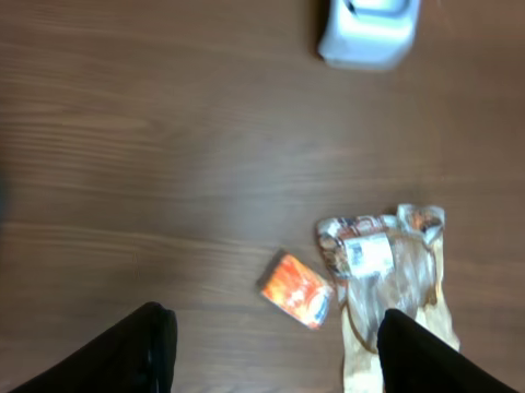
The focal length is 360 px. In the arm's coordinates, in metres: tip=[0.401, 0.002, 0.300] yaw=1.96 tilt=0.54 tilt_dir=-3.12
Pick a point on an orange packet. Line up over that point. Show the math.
Orange packet: pixel (295, 288)
Where the gripper would land: (215, 238)
Error right in the picture ≈ 0.085 m
Error up in the picture ≈ -0.052 m
Picture right, in the arm's axes = (cos(yaw), sin(yaw)) = (cos(1.96), sin(1.96)) = (-0.379, 0.925)
Picture up, in the arm's axes = (-sin(yaw), cos(yaw)) = (-0.925, -0.379)
Move = error right * picture right + error up * picture up = 0.085 * (-0.379, 0.925) + (-0.052) * (-0.925, -0.379) = (0.016, 0.098) m
Goal = tip + move = (0.401, 0.002) + (0.016, 0.098) = (0.417, 0.100) m
Distance to move = sqrt(0.016^2 + 0.098^2) = 0.099 m
Already lined up (within 0.02 m)? 0.099 >= 0.02, so no
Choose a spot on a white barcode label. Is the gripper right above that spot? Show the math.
White barcode label: pixel (368, 249)
Where the gripper would land: (215, 238)
Error right in the picture ≈ 0.166 m
Error up in the picture ≈ -0.011 m
Picture right, in the arm's axes = (cos(yaw), sin(yaw)) = (cos(1.96), sin(1.96)) = (-0.379, 0.925)
Picture up, in the arm's axes = (-sin(yaw), cos(yaw)) = (-0.925, -0.379)
Move = error right * picture right + error up * picture up = 0.166 * (-0.379, 0.925) + (-0.011) * (-0.925, -0.379) = (-0.053, 0.158) m
Goal = tip + move = (0.401, 0.002) + (-0.053, 0.158) = (0.348, 0.160) m
Distance to move = sqrt((-0.053)^2 + 0.158^2) = 0.167 m
Lined up (within 0.02 m)? 0.167 >= 0.02, so no
